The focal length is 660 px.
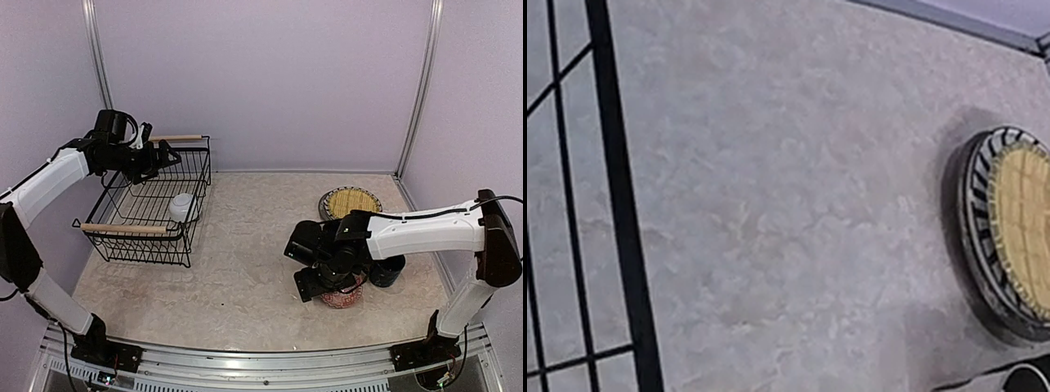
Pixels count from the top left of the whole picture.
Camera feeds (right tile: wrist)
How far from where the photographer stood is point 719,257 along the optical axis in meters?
0.424

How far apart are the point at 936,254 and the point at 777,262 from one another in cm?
17.8

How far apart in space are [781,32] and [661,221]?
8.29 inches

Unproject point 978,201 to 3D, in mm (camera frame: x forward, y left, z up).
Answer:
(585, -172, -5)

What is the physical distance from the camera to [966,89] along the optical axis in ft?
2.274

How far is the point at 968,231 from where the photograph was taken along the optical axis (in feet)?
1.865

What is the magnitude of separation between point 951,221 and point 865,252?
12.5cm

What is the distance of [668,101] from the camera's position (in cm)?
44.0

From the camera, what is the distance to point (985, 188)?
602 mm

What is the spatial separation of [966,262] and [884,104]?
0.526ft

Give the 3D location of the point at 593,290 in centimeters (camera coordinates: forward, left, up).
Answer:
(36.3, 11.0, -5.3)

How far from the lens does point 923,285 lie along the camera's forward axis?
54.3 centimetres

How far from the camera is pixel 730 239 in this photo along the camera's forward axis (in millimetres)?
435

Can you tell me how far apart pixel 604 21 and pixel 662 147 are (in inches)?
7.43

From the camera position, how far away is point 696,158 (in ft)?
1.439

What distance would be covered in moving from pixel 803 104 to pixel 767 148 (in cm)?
6.2

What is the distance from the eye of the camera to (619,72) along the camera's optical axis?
1.390ft

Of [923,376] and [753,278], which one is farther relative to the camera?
[923,376]

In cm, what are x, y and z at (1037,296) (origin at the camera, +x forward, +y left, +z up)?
(59.0, -23.5, -9.3)
